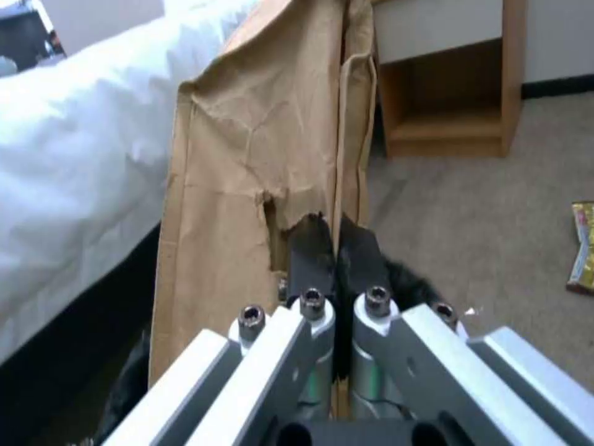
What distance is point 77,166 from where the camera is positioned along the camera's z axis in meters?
0.443

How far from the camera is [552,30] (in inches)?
41.08

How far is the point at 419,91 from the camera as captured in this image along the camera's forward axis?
1283mm

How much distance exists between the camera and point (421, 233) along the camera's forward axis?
82.8 centimetres

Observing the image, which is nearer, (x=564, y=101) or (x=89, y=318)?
(x=89, y=318)

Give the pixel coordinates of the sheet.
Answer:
[247, 186]

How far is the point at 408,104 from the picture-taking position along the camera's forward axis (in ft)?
4.057

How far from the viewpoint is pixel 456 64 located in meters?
1.162

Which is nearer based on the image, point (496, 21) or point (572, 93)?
point (496, 21)

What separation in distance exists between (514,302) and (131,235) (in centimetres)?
72.5

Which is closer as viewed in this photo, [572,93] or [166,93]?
[166,93]

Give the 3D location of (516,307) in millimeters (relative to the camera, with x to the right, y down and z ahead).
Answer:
(431, 123, 587)

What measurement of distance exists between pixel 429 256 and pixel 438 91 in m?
0.717

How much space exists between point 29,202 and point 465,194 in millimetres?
980

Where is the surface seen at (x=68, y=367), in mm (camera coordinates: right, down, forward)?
(-387, 182, 503)

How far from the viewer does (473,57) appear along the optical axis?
111.0 cm

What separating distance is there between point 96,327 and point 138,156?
24.1 centimetres

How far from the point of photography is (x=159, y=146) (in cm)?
52.9
